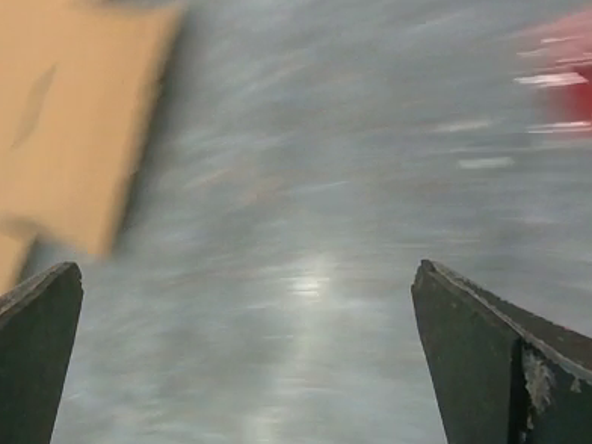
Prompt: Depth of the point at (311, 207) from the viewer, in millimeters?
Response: Approx. 360 millimeters

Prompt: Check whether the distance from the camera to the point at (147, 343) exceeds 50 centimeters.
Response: No

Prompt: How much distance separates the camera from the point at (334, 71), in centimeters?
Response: Approx. 36.5 centimeters

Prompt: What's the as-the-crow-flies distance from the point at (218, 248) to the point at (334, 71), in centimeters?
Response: Approx. 13.2 centimeters

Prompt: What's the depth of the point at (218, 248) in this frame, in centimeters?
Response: Approx. 37.6 centimeters

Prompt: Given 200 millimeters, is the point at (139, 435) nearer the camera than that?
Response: No

